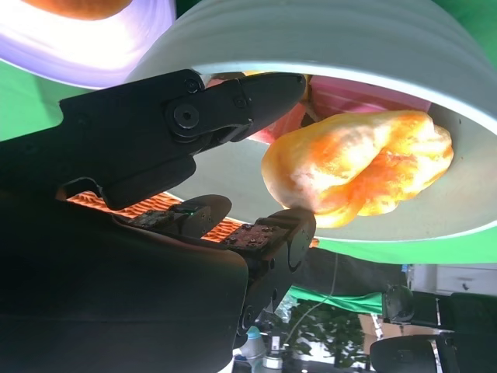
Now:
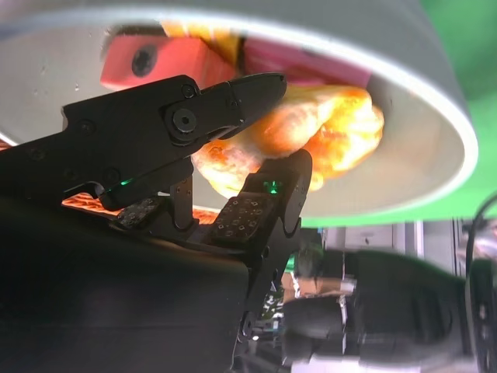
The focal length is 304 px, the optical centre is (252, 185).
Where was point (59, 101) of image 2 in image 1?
hidden
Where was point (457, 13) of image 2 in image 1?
out of view
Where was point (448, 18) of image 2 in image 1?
out of view
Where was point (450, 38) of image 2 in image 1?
out of view
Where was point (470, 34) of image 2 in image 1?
out of view
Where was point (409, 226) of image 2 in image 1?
out of view
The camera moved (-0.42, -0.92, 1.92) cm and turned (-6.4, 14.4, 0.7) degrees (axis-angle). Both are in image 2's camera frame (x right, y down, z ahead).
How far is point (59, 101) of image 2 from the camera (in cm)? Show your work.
Same point in image 1: hidden, so can't triangulate
Estimated depth ≈ 15.9 cm
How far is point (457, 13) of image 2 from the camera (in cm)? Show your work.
Same point in image 1: out of view, so can't triangulate
Estimated depth ≈ 15.7 cm
